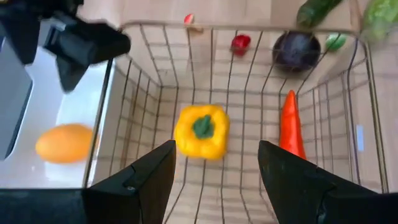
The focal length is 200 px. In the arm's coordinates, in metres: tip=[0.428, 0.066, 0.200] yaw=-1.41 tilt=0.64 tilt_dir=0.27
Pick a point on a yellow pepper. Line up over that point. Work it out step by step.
Yellow pepper: pixel (202, 130)
Where the gripper would land: (219, 164)
Gap right in the image: about -0.021 m
Gap up in the image: about 0.039 m
Image right, in the arm's axes = (cos(yaw), sin(yaw)) = (cos(-1.41), sin(-1.41)) = (0.160, -0.987)
Image up, in the arm's axes = (-sin(yaw), cos(yaw)) = (0.987, 0.160)
Move = gap right * image right + gap up * image up = -0.021 * (0.160, -0.987) + 0.039 * (0.987, 0.160) = (0.035, 0.027) m
Target = tip + move = (0.428, 0.066) + (0.035, 0.027) = (0.463, 0.093) m
Distance to move = sqrt(0.035^2 + 0.027^2) = 0.044 m
Lined up before moving (within 0.02 m)? 0.044 >= 0.02, so no
